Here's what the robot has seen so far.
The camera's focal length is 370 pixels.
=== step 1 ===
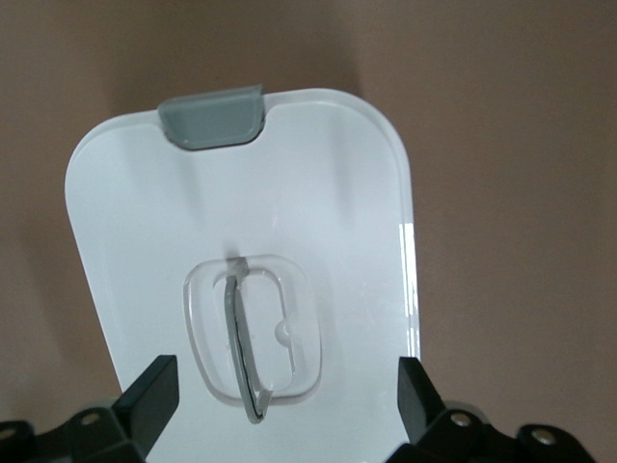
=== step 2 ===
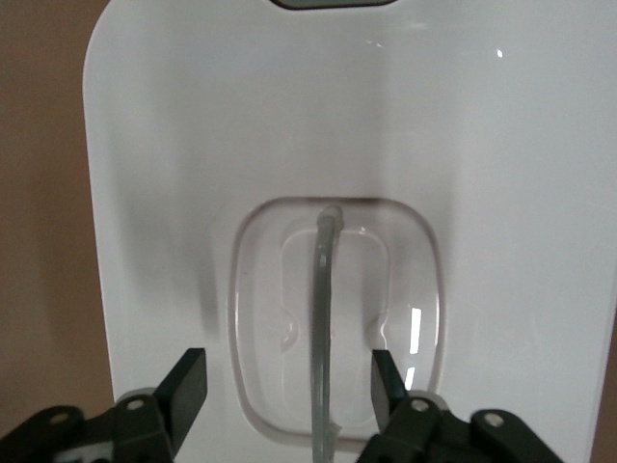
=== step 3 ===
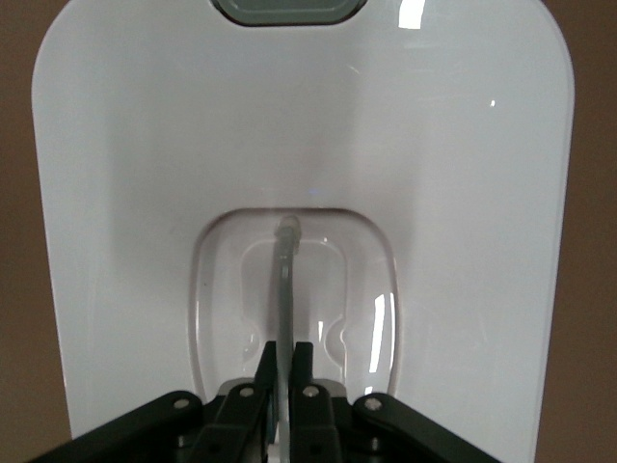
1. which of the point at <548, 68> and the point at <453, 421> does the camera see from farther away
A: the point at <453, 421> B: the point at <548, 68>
A: the point at <453, 421>
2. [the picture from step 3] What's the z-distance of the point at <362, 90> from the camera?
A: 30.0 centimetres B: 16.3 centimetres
B: 16.3 centimetres
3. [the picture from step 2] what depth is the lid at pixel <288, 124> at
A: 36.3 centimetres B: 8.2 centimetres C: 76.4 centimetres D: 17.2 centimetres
D: 17.2 centimetres
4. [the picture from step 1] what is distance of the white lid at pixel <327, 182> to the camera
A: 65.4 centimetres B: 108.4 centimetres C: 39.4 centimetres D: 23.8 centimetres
D: 23.8 centimetres
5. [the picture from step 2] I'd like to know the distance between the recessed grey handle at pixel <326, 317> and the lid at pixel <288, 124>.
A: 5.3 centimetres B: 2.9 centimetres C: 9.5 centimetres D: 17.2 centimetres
C: 9.5 centimetres
